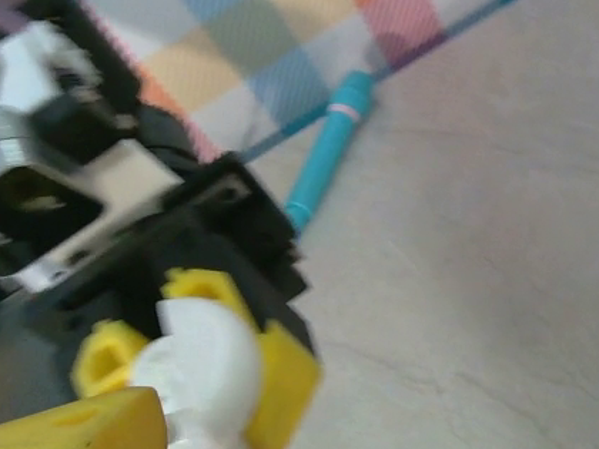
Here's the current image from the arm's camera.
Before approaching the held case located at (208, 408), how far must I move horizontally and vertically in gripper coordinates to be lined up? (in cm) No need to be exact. left: 4; down: 3
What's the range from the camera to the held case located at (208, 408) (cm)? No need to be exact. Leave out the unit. 13
